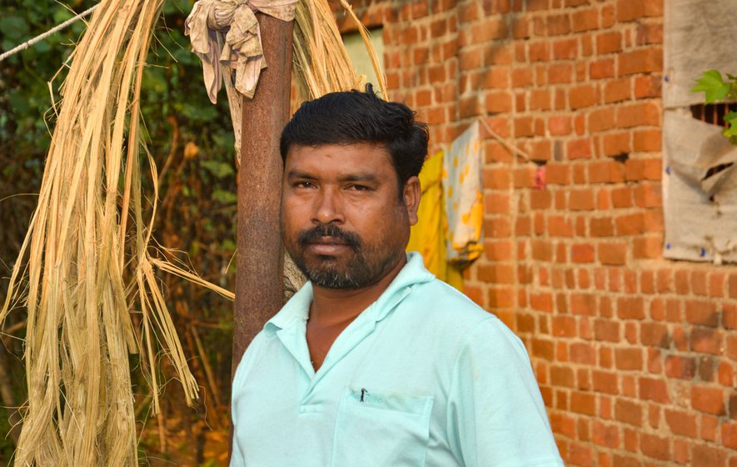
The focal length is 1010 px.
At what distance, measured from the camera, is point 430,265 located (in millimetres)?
5168

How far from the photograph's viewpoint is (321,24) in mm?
2607

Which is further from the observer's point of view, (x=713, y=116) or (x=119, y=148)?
(x=713, y=116)

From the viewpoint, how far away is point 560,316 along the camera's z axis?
4.57m

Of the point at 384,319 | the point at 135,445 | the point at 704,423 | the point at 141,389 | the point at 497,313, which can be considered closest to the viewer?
the point at 384,319

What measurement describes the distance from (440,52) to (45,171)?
3162 millimetres

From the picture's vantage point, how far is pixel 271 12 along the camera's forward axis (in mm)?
2385

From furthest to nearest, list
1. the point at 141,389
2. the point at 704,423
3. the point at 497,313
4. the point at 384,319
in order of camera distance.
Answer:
the point at 141,389, the point at 497,313, the point at 704,423, the point at 384,319

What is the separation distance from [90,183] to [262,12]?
1.85ft

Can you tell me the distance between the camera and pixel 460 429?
162cm

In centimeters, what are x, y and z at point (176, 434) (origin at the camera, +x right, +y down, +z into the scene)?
(-127, 132, 668)

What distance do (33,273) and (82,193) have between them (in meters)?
0.22

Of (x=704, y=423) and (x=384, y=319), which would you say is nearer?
(x=384, y=319)

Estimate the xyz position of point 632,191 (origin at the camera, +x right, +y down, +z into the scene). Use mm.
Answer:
(1105, -176, 4250)

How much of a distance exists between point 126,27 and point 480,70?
8.72 ft

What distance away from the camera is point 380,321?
1.83m

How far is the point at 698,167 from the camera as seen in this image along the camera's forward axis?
13.1 feet

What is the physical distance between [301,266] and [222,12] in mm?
723

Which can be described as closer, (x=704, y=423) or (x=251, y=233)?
(x=251, y=233)

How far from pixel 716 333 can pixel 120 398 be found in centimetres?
241

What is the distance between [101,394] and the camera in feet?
7.74

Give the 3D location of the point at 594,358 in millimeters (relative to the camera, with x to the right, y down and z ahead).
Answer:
(982, 542, 4418)

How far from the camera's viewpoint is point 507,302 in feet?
15.7
